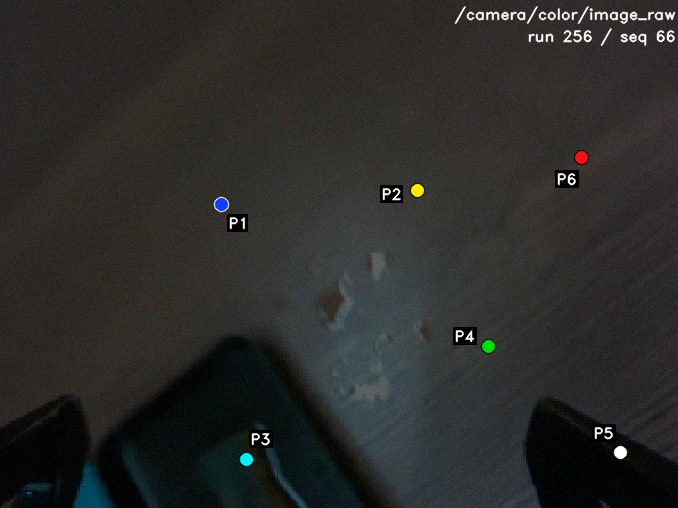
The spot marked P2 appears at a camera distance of 41.9 centimetres.
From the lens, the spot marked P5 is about 7.2 centimetres away.
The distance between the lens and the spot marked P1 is 46.3 centimetres.
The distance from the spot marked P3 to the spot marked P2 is 28.4 centimetres.
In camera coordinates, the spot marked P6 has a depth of 39.3 centimetres.
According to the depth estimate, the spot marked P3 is 40.2 centimetres from the camera.
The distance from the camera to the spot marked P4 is 37.9 centimetres.
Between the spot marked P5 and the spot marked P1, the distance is 43.2 centimetres.
